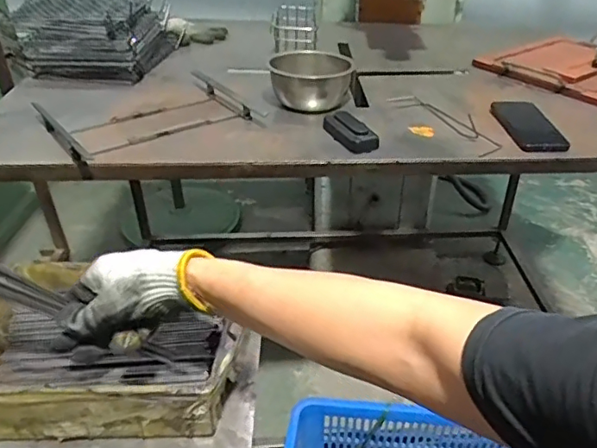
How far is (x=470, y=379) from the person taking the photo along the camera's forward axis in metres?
0.303

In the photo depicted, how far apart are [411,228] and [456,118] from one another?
91.9cm

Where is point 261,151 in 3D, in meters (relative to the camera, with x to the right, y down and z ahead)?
(-0.052, -0.105, 0.790)

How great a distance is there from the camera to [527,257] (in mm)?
1685

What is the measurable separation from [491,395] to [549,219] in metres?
1.896

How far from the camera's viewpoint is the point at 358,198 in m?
1.694

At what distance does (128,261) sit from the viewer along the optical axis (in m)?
0.474

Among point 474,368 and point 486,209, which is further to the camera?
point 486,209

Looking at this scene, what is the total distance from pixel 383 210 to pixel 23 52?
1075mm

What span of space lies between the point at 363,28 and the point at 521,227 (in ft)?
3.401

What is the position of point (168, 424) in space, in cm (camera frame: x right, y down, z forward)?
(-11.7, 18.3, 50.3)

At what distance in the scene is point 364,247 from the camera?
1.729 meters

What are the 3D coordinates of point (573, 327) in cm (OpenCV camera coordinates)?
(14.1, 5.3, 26.2)

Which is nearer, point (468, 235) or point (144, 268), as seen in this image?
point (144, 268)

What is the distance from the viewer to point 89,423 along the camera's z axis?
502 millimetres

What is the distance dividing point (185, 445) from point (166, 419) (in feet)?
0.124

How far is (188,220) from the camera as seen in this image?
1.893 metres

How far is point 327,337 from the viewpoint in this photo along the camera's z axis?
1.282 ft

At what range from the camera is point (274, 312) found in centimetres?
41.2

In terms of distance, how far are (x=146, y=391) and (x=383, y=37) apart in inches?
40.13

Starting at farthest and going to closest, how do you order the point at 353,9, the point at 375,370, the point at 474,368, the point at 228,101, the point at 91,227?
the point at 91,227 → the point at 353,9 → the point at 228,101 → the point at 375,370 → the point at 474,368

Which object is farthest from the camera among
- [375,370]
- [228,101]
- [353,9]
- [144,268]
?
[353,9]

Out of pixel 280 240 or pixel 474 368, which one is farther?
pixel 280 240
